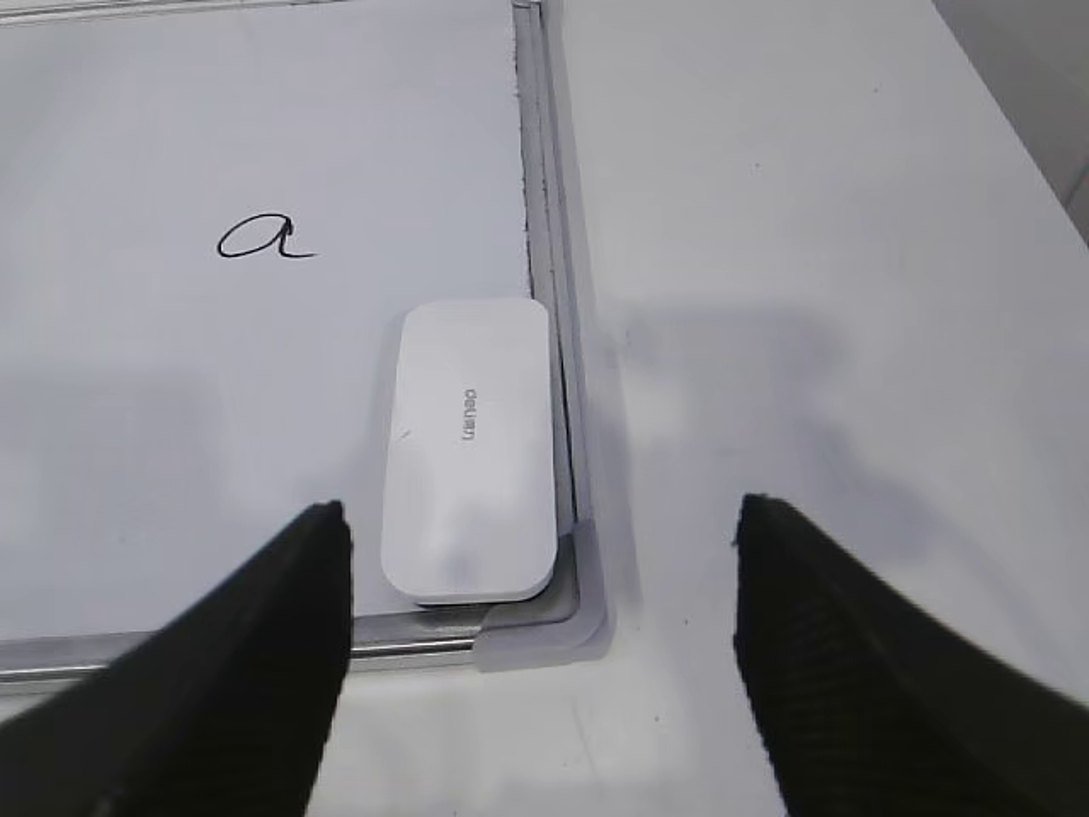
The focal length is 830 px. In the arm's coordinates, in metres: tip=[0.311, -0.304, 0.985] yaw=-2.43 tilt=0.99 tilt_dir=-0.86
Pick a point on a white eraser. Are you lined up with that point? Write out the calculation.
White eraser: at (472, 446)
Going straight down, the gripper lands at: (533, 757)
Error right in the image ≈ -0.022 m
Error up in the image ≈ 0.105 m
Image right, in the arm's axes = (cos(yaw), sin(yaw)) = (cos(-2.43), sin(-2.43)) = (-0.757, -0.653)
Image up, in the arm's axes = (-sin(yaw), cos(yaw)) = (0.653, -0.757)
Move = error right × image right + error up × image up = -0.022 × (-0.757, -0.653) + 0.105 × (0.653, -0.757) = (0.085, -0.065) m
Target = tip + move = (0.311, -0.304) + (0.085, -0.065) = (0.396, -0.369) m
Distance to move = √(0.085² + (-0.065)²) = 0.107 m
Lined up (within 0.02 m)? 0.107 ≥ 0.02, so no
